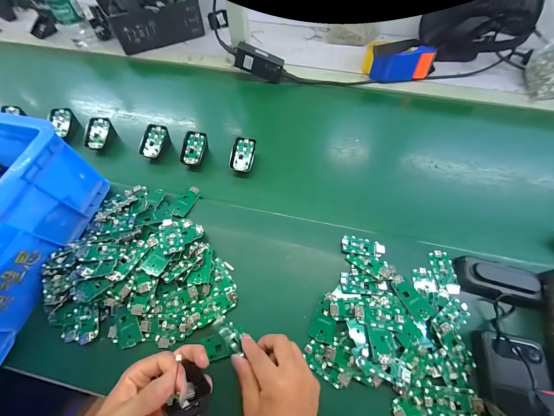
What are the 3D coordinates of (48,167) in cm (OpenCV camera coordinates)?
(-32.1, -5.7, 34.2)

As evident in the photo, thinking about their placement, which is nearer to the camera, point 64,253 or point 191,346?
point 191,346

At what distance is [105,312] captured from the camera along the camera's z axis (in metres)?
0.349

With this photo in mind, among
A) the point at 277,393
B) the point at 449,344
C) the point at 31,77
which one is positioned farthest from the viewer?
the point at 31,77

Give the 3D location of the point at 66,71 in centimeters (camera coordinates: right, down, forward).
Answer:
(-128.5, -83.2, 147.9)

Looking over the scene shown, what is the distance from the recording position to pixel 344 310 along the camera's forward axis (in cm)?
34.2

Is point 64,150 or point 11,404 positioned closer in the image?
point 64,150

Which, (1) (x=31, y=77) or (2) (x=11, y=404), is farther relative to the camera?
(1) (x=31, y=77)

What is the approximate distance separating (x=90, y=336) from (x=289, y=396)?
27.8 centimetres

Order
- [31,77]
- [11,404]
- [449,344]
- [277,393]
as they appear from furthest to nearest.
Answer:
[31,77], [11,404], [449,344], [277,393]

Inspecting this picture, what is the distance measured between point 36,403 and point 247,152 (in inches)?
30.91

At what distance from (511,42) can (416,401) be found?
0.817 m

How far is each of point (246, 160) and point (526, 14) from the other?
30.96 inches

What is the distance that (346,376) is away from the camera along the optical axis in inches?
12.20

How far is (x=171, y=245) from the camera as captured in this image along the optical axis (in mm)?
363

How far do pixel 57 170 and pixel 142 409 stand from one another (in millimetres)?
340

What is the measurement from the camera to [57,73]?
1.466 metres

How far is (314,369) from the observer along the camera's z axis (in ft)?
1.042

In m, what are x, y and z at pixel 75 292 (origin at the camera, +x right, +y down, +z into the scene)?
(-0.275, 0.115, 0.332)

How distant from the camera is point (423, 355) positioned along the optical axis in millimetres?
315

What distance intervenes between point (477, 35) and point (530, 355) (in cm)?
83.0

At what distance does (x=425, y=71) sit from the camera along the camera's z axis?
1.983 ft

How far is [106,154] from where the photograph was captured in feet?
1.729
